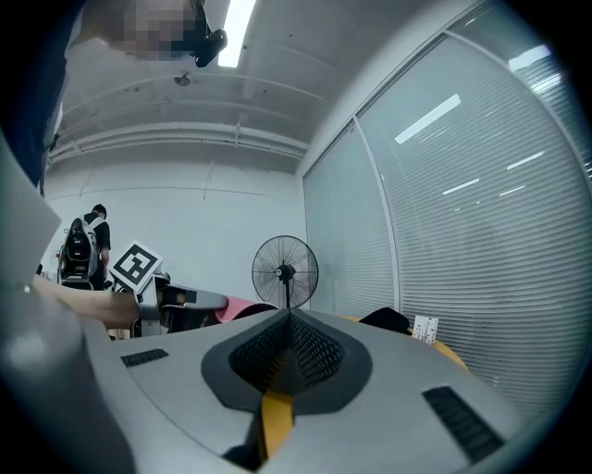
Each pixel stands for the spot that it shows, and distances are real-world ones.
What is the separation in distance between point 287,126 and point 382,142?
5.978 ft

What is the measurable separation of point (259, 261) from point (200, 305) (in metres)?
1.269

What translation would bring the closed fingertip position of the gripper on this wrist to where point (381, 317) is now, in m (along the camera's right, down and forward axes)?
(0.428, 0.315, 0.459)

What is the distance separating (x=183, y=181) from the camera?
1.440 m

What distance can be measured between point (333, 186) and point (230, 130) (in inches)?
53.34

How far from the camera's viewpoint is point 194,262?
135.7cm

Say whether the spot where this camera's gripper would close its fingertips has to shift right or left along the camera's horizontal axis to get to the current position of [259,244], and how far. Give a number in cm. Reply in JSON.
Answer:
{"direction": "left", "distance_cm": 41.5}

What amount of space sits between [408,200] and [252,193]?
5.516ft

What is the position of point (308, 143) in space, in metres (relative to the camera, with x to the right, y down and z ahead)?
(0.191, -1.349, 1.687)

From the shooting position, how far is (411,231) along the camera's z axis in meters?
0.614

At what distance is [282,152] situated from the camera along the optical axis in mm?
1716

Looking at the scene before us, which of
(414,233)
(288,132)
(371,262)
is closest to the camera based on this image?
(414,233)

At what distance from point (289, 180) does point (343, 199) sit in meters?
1.156

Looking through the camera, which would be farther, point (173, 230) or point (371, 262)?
point (173, 230)

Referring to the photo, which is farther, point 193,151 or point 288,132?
point 288,132

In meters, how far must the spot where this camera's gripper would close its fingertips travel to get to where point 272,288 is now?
1.369

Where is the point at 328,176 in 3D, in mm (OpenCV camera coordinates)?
(345, -653, 1314)

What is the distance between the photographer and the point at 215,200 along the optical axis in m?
1.558

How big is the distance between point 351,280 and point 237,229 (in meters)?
1.341

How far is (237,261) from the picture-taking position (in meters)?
1.530

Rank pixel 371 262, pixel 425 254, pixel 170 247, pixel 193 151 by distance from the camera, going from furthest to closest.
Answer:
pixel 193 151 → pixel 170 247 → pixel 371 262 → pixel 425 254

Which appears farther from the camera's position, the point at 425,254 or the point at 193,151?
the point at 193,151

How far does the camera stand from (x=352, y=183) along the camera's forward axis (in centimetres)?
102.3

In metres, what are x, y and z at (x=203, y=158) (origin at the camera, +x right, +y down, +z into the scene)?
(-1.267, -1.154, 1.590)

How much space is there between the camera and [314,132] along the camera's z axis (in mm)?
1552

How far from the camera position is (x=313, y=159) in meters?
1.560

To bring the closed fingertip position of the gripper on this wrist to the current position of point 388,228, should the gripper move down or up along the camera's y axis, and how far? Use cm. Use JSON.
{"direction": "up", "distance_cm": 13.0}
